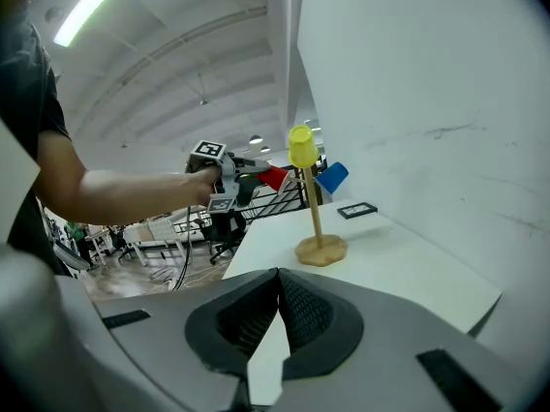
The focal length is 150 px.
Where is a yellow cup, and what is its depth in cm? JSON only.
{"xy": [303, 151], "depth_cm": 29.3}
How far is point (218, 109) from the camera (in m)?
3.905
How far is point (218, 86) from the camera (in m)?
2.957
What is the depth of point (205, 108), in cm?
366.3
